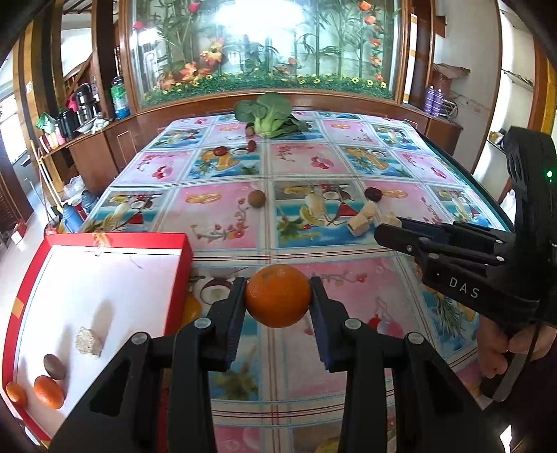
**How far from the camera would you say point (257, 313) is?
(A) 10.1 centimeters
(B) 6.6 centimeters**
(A) 10.1 centimeters

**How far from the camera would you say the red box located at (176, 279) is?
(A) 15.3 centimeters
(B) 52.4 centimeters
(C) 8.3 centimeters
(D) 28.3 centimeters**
(A) 15.3 centimeters

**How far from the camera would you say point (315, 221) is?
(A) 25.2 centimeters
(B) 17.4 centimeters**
(A) 25.2 centimeters

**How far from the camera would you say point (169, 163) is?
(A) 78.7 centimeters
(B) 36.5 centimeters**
(B) 36.5 centimeters

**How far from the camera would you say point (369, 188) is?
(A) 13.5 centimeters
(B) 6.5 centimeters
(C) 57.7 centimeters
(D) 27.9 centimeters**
(D) 27.9 centimeters

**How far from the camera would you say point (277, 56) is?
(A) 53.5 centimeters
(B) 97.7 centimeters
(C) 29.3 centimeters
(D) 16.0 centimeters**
(B) 97.7 centimeters

